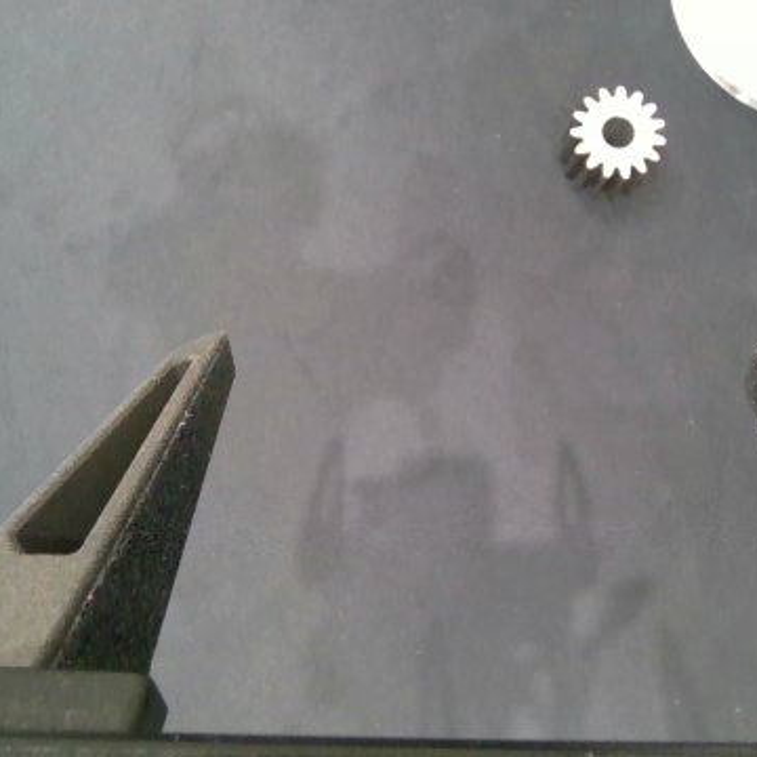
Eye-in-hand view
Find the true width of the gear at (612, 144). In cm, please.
Measured across, the gear at (612, 144) comes to 3.8 cm.
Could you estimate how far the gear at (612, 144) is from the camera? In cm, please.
Seen from the camera, the gear at (612, 144) lies at a depth of 31.1 cm.
